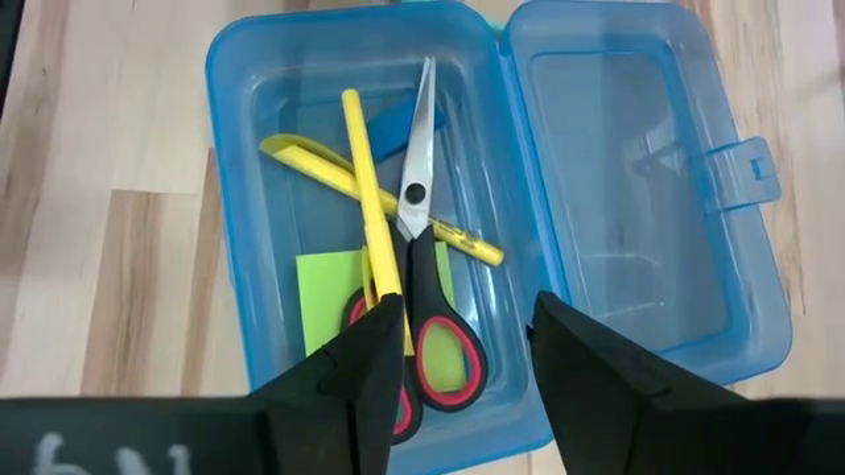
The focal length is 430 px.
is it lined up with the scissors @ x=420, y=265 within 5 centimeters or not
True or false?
true
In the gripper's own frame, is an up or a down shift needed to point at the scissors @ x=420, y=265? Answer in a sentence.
For pointing at the scissors @ x=420, y=265, the required vertical shift in the end effector's frame is down.
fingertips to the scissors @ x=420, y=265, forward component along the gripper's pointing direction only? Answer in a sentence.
Ignoring sideways offset, the scissors @ x=420, y=265 is ahead of the fingertips along the gripper's axis by 0.09 meters.
